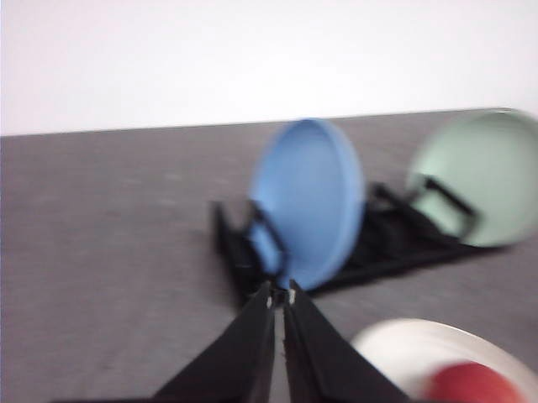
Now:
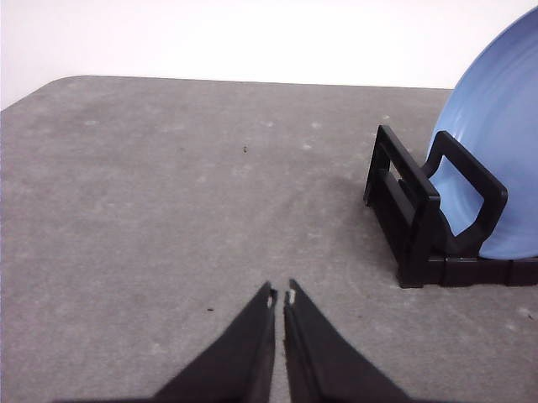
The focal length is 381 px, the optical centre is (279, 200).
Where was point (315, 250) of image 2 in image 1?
[182, 301]
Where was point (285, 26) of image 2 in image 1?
[135, 81]
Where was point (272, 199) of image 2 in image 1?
[145, 261]
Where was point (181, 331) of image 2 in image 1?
[91, 389]
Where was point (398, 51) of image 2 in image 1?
[237, 96]
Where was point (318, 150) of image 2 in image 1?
[178, 204]
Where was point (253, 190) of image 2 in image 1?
[128, 255]
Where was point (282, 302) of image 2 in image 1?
on the gripper
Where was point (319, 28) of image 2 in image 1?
[167, 82]
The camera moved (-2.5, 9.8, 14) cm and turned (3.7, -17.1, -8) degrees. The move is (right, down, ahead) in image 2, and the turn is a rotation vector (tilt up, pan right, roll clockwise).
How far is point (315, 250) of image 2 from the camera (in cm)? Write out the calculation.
Match in image 1: (182, 301)
Lens distortion: small
Without the rotation = (182, 301) rotated by (-3.7, 17.1, 8) degrees = (282, 317)
Parallax in y = 317 − 250 = 67 px
Pixels from centre = 317 − 200 = 117 px
Depth = (focal length × move down − pixels from centre × move ahead) ÷ parallax = (381 × 9.8 − 117 × 14) ÷ 67 = (3733.8 − 1638) ÷ 67 = 2095.8 ÷ 67 = 31.3 cm
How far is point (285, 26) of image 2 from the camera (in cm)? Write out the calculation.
Match in image 1: (135, 81)
Lens distortion: small
Without the rotation = (135, 81) rotated by (-3.7, 17.1, 8) degrees = (271, 104)
Parallax in y = 104 − 26 = 78 px
Pixels from centre = 104 − 200 = -96 px
Depth = (focal length × move down − pixels from centre × move ahead) ÷ parallax = (381 × 9.8 − (-96) × 14) ÷ 78 = (3733.8 − (-1344)) ÷ 78 = 5077.8 ÷ 78 = 65.1 cm
